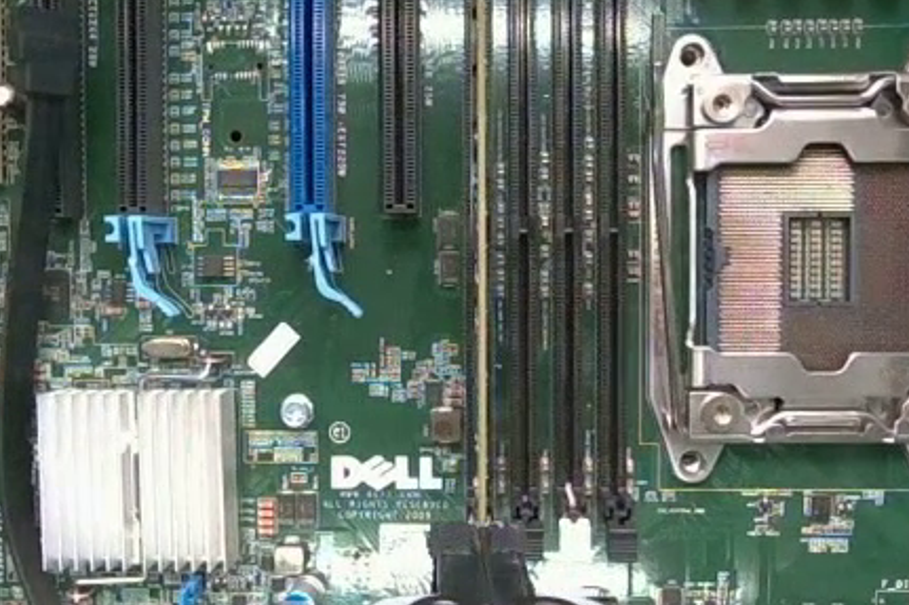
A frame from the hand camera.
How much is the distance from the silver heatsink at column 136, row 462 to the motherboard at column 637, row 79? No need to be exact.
15 centimetres
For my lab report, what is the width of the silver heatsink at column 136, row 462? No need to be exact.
5 centimetres
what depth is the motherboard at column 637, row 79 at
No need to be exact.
19 centimetres
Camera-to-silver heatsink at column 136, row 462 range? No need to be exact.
19 centimetres
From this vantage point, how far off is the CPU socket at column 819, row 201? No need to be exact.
19 centimetres
